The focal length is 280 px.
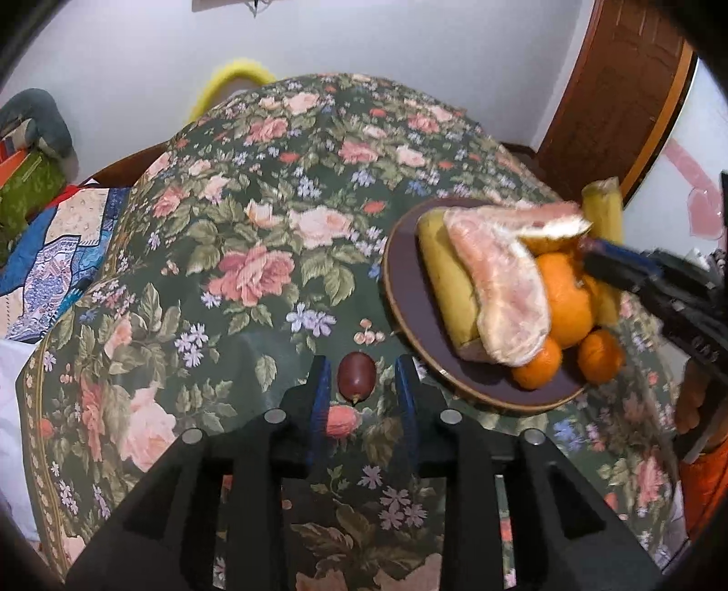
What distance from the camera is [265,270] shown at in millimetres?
189

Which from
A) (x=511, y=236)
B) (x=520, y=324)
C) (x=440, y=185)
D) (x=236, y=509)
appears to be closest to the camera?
(x=236, y=509)

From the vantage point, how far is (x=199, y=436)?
65 millimetres

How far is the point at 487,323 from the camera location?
0.131 m

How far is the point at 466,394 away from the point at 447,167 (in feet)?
0.921

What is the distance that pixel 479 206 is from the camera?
237 millimetres

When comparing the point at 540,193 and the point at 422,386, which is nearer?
the point at 422,386

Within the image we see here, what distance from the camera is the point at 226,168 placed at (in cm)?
29.6

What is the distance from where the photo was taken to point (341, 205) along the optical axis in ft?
0.823

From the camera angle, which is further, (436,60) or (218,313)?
(436,60)

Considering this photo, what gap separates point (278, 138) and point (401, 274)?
0.254 metres

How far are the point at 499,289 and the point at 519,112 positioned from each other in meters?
2.150

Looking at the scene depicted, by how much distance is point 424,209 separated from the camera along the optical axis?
0.735ft

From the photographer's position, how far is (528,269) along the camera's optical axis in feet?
0.467

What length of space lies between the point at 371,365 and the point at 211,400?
0.087m

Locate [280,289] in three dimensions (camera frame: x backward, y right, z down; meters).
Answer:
(-0.176, -0.055, -0.002)

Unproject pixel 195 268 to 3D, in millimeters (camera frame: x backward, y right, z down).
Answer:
(-167, -117, -17)

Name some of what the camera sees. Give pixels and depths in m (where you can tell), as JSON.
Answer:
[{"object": "small dark red fruit", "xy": [356, 378], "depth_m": 0.133}, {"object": "wooden door", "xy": [628, 91]}, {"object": "floral cloth", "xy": [273, 227], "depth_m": 0.222}, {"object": "dark plate", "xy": [405, 291], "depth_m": 0.176}]
